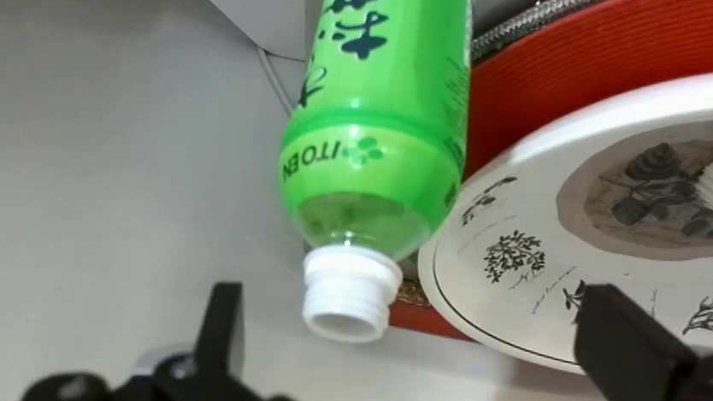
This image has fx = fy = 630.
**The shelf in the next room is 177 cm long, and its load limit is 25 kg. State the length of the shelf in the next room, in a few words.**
177 cm

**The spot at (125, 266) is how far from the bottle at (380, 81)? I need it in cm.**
I'd say 55.0 centimeters.

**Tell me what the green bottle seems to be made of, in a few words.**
Plastic, it seems.

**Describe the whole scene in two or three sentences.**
A green ITO EN bottle with an open white neck lies with its mouth toward the camera on a pale surface. To its right is a white plate decorated with dark plant drawings, with a ribbed red item behind it. Blurry black gripper parts show at the bottom of the view.

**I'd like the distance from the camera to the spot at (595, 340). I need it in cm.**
About 15.7 centimeters from the camera.

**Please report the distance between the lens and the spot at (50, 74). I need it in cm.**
76.6 centimeters, roughly.

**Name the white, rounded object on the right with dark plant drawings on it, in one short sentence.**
It looks like a decorated plate.

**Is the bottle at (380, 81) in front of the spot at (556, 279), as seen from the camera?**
yes

